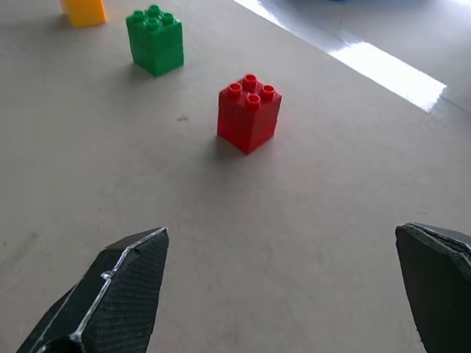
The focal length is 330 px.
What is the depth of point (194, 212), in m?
0.188
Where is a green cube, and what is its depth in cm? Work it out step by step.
Location: (155, 31)
Edge pixels: (130, 44), (181, 36)
Size in pixels = √((181 − 130)² + (44 − 36)²) = 52 px
Real size ≈ 4.0 cm
Depth = focal length × real size / size in pixels = 330 × 4.0 / 52 = 25.4 cm
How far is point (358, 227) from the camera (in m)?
0.193
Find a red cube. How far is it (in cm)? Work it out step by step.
Location: (249, 103)
Edge pixels: (228, 140), (267, 84)
Size in pixels = √((267 − 228)² + (140 − 84)²) = 68 px
Real size ≈ 4.4 cm
Depth = focal length × real size / size in pixels = 330 × 4.4 / 68 = 21.4 cm
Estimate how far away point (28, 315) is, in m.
0.147
